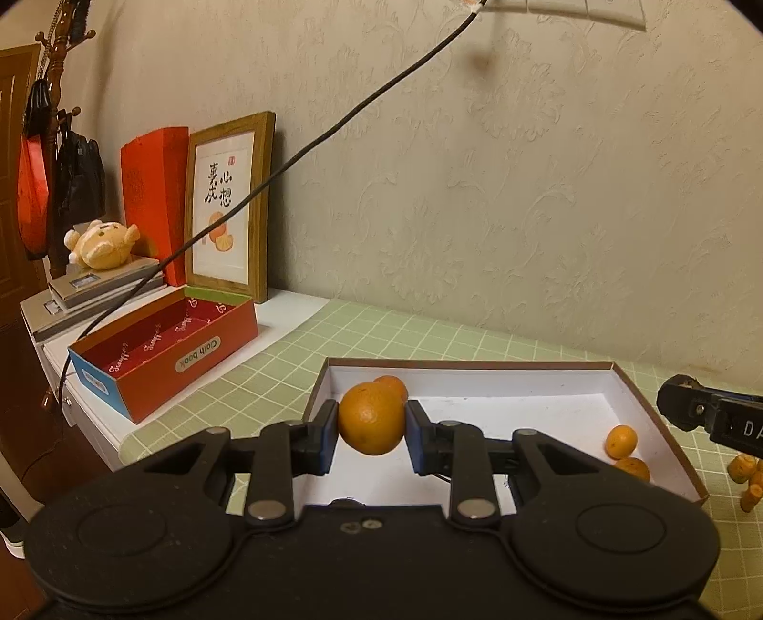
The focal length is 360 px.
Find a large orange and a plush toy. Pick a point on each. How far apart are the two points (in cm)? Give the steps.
Large orange: at (372, 416), depth ≈ 12.9 cm
Plush toy: at (104, 246), depth ≈ 61.8 cm
Difference in the image plane ≈ 64.3 cm
Depth difference = 61.8 - 12.9 = 48.9 cm
Total distance = sqrt(difference in the image plane^2 + depth difference^2) = sqrt(64.3^2 + 48.9^2) = 80.8 cm
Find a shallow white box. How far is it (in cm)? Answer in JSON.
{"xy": [571, 401], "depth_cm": 35.2}
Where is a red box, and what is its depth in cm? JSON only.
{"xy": [155, 160], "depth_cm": 61.6}
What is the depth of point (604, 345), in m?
0.458
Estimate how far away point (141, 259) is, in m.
0.710
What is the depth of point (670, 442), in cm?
22.5
